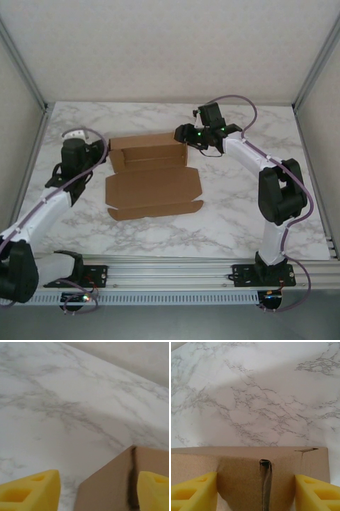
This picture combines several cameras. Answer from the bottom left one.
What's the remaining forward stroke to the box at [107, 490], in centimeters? 4.5
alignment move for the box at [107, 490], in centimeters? 0.7 to the right and 6.3 down
